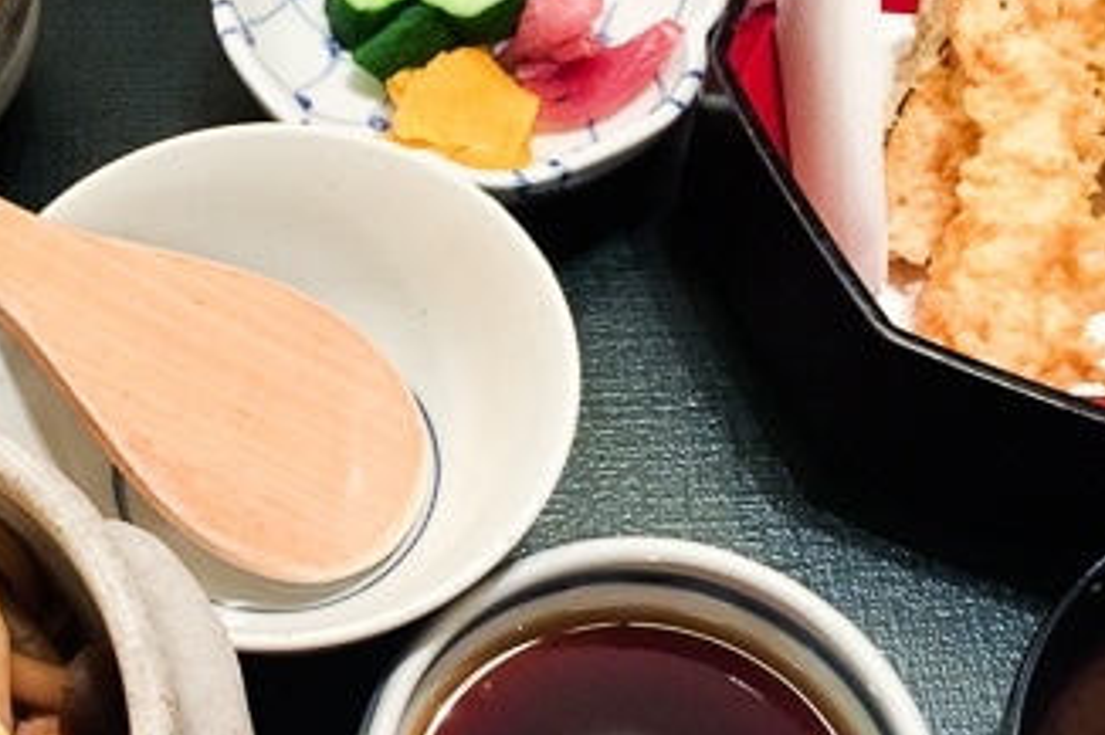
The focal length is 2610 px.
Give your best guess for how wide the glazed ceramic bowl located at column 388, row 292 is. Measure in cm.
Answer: Around 11.1 centimeters.
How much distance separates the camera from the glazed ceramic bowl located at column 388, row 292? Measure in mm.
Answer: Around 537 millimeters.
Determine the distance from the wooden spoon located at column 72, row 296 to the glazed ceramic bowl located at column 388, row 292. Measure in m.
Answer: Around 0.076 meters.
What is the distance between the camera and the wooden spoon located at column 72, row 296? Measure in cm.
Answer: Around 48.8 centimeters.
